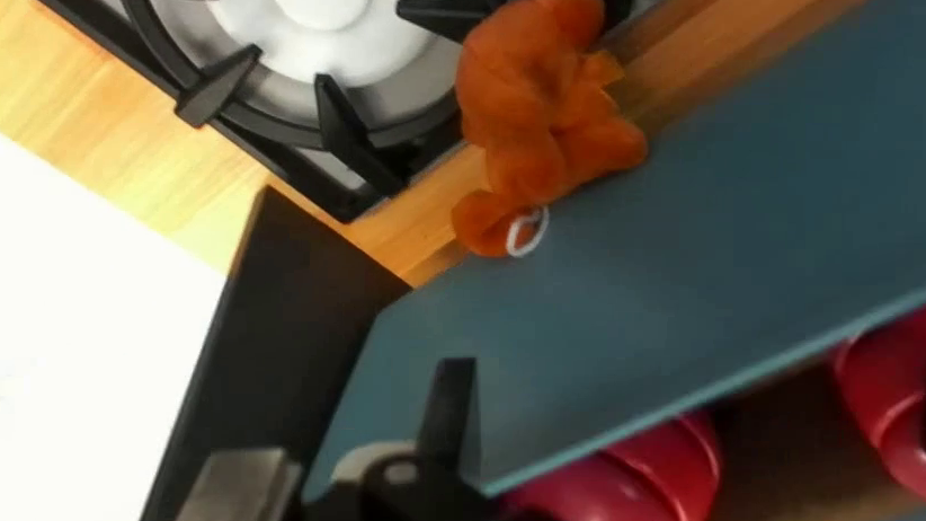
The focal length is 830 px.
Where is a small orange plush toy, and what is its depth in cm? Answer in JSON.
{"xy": [553, 132], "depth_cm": 22.9}
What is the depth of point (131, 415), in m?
1.422
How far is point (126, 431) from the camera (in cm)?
145.4
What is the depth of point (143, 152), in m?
0.321
